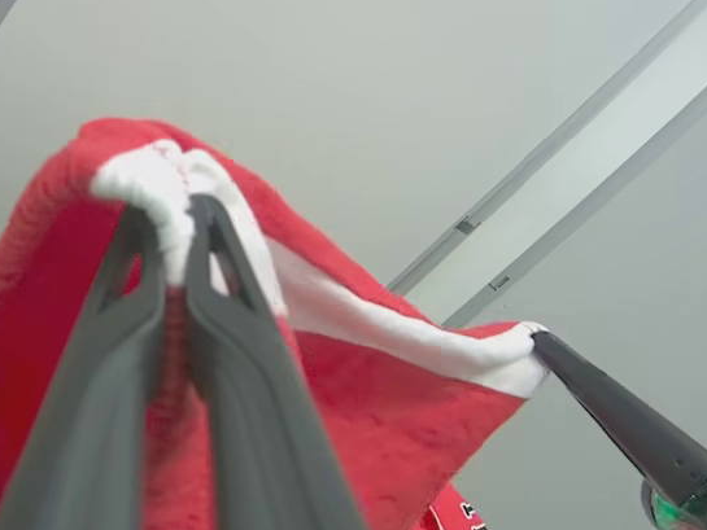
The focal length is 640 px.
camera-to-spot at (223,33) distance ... 26.9in
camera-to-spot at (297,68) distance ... 31.3in
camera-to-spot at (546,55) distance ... 43.7in
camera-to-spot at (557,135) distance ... 52.2in
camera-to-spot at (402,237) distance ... 51.2in
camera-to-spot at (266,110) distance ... 32.3in
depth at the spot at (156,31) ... 24.8in
